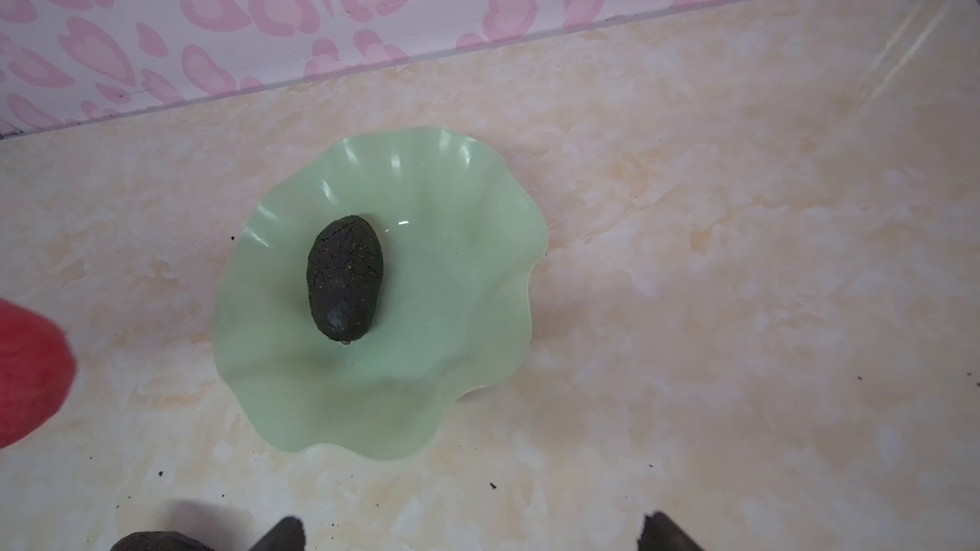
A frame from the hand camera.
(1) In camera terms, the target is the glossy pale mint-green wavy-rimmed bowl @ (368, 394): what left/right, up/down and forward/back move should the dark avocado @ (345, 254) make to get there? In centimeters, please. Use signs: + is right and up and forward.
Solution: (1.7, -9.2, -0.4)
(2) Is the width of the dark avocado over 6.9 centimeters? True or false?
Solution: false
